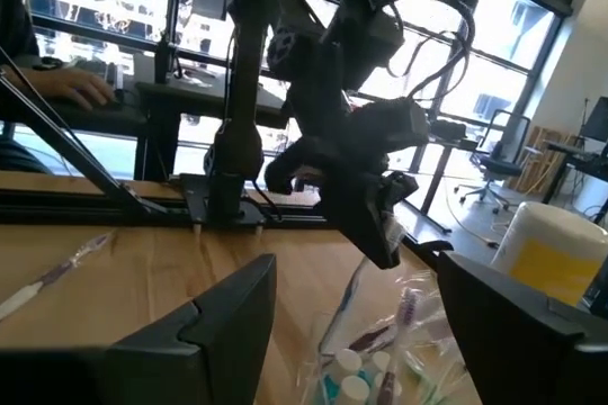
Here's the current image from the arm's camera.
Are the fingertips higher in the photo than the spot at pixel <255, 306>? yes
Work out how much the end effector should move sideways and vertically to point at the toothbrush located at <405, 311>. 5.0 centimetres right; 12.7 centimetres down
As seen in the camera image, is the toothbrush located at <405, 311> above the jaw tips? no
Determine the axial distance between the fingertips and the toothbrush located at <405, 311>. 14.5 centimetres
